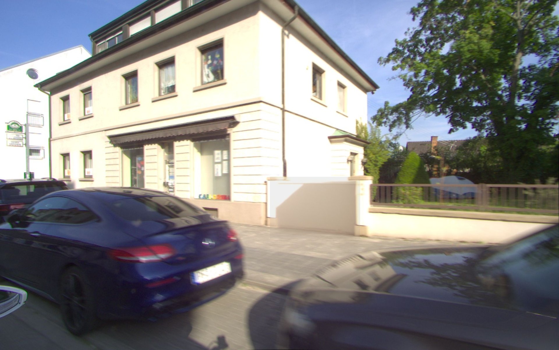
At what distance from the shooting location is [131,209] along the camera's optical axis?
315cm

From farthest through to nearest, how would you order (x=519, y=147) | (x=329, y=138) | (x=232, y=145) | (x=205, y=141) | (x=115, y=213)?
(x=519, y=147), (x=329, y=138), (x=205, y=141), (x=232, y=145), (x=115, y=213)

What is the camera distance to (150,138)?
39.6ft

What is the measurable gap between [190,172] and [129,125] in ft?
15.3

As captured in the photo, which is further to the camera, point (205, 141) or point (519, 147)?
point (519, 147)

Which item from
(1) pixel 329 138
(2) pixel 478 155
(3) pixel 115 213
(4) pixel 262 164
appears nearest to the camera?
(3) pixel 115 213

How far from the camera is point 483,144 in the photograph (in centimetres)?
2161

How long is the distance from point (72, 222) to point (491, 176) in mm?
26329

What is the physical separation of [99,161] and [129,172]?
2.01 meters

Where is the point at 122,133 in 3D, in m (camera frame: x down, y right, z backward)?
(-2.07, -7.23, -13.13)

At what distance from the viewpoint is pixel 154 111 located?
1190 cm

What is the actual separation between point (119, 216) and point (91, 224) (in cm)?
36

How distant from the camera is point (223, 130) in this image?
9737 mm

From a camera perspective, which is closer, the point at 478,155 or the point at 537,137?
the point at 537,137

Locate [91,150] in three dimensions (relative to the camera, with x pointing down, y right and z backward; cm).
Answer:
(-152, -1003, -1524)

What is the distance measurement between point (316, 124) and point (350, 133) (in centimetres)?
380

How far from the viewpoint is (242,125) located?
30.3ft

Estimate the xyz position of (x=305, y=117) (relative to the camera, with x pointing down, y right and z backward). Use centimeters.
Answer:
(-239, 102, -1125)

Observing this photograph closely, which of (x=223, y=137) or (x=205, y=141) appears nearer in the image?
(x=223, y=137)

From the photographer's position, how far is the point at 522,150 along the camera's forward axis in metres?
15.3

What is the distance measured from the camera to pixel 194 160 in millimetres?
10690

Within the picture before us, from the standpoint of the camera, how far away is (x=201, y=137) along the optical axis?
10509 millimetres

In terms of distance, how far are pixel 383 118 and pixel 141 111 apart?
16904 millimetres
